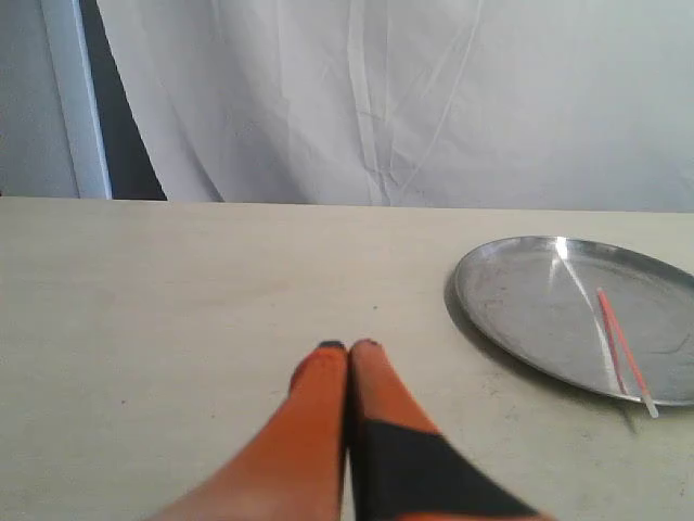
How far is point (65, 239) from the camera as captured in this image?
543 mm

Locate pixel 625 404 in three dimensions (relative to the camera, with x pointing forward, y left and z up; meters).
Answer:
(0.373, -0.194, -0.116)

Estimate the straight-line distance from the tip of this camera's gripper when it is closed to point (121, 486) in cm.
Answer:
23.7

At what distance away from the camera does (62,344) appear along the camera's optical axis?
1.300 ft

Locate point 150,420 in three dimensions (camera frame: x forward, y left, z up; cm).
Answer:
(33.6, 12.2, -11.5)

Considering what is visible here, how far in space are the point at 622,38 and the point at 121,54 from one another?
24.74 inches

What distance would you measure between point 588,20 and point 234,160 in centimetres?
49.2

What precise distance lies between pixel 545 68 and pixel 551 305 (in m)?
0.36

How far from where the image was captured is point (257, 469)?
69mm

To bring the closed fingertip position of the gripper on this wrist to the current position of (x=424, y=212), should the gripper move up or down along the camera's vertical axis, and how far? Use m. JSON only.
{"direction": "up", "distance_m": 0.061}

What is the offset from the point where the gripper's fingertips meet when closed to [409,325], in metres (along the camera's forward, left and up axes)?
(0.322, -0.051, -0.042)

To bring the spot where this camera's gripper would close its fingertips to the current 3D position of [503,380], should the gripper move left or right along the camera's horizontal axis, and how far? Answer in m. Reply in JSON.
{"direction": "right", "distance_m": 0.113}

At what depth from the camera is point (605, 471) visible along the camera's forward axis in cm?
32.1

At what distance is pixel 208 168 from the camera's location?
770 mm

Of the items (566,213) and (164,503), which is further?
(566,213)

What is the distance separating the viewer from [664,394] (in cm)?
37.1

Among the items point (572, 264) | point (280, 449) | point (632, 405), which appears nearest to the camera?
point (280, 449)

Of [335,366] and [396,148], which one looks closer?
[335,366]

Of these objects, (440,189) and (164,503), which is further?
(440,189)

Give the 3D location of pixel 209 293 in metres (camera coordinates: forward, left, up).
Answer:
(0.469, 0.119, -0.050)

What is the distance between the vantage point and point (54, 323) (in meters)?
0.42

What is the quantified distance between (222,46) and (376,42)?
19.4cm

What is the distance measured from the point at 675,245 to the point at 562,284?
0.636ft

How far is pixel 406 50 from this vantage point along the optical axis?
2.230 feet

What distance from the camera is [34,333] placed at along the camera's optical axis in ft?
1.33

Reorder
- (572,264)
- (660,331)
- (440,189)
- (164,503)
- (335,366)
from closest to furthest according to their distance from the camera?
1. (335,366)
2. (164,503)
3. (660,331)
4. (572,264)
5. (440,189)

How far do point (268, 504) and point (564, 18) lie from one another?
0.73m
